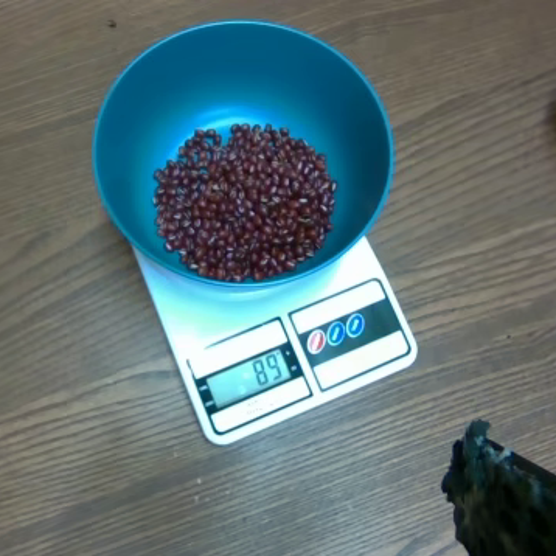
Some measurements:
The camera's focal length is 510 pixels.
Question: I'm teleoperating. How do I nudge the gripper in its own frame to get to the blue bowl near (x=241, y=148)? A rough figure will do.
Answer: Estimate: 0.02 meters right, 0.00 meters up and 0.28 meters forward.

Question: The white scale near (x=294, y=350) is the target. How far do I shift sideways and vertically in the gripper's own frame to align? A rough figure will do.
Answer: Aligning the claw with the white scale near (x=294, y=350) in gripper coordinates takes 0.05 meters right and 0.11 meters down.

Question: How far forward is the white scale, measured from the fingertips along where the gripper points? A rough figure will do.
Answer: Something like 0.21 meters.

